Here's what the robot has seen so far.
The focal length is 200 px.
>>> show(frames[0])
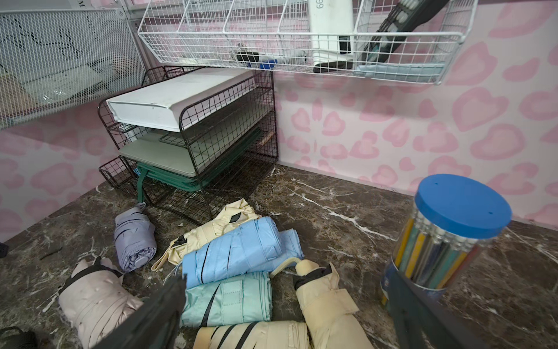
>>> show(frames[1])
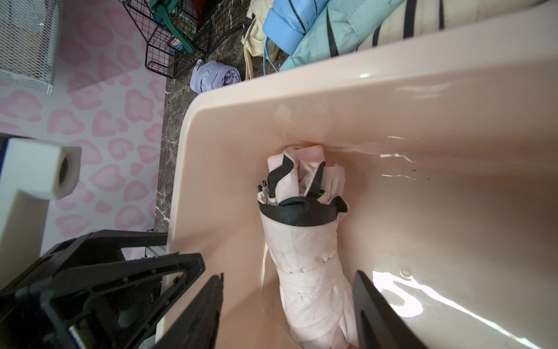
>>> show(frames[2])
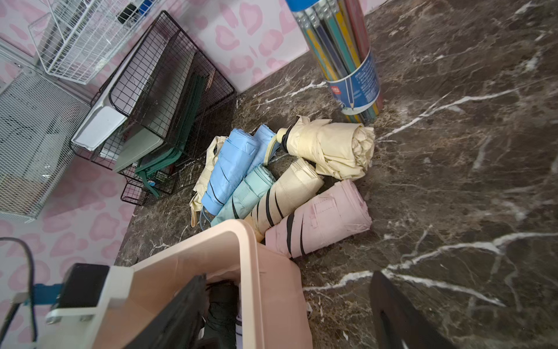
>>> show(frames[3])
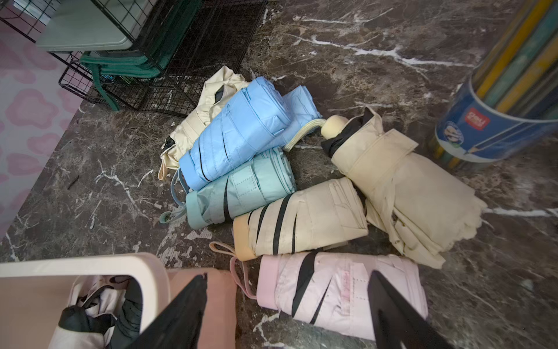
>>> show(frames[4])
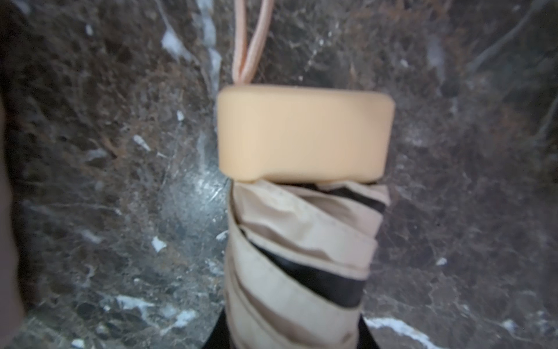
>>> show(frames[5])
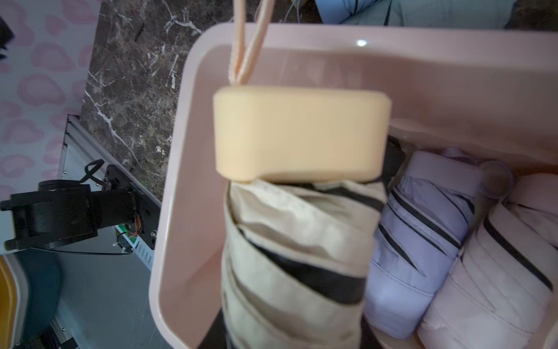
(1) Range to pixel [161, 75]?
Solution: 0.353m
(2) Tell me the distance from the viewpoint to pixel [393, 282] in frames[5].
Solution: 0.175m
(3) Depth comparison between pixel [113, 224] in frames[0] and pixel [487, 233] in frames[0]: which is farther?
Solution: pixel [113, 224] in frames[0]
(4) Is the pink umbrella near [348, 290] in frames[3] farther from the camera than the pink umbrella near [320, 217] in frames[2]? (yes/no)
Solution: no
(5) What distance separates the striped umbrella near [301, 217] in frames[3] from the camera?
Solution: 0.211m
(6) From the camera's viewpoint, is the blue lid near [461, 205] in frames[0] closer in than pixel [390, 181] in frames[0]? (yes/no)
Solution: yes
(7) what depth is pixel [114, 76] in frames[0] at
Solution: 0.539m
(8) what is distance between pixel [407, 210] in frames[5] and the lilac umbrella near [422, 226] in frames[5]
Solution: 0.016m
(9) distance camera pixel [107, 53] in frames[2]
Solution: 0.440m
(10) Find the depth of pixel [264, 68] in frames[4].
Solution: 0.075m
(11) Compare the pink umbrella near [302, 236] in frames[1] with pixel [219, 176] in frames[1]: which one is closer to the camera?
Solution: the pink umbrella near [302, 236] in frames[1]
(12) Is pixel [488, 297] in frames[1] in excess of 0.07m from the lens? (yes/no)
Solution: yes
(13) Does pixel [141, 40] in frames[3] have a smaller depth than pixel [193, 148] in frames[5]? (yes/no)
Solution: no
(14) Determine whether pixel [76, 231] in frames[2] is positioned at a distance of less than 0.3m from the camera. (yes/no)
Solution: no
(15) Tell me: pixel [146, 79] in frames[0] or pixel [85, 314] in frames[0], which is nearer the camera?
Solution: pixel [85, 314] in frames[0]
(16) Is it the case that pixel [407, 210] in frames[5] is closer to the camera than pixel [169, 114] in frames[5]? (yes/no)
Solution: yes
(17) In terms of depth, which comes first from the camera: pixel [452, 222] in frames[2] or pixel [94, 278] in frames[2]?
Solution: pixel [94, 278] in frames[2]
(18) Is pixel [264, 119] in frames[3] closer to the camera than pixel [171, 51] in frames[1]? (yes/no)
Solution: yes
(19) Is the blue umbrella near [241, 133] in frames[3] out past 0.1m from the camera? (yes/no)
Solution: yes
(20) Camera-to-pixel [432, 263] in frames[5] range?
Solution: 0.166m
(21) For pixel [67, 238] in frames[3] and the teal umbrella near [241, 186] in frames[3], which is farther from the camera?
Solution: pixel [67, 238] in frames[3]
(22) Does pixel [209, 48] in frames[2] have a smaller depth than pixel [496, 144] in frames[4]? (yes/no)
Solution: no
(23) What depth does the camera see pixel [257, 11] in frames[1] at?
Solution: 0.243m
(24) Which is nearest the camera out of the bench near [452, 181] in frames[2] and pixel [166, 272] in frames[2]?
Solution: the bench near [452, 181] in frames[2]
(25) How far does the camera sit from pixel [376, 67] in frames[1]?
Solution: 0.078m
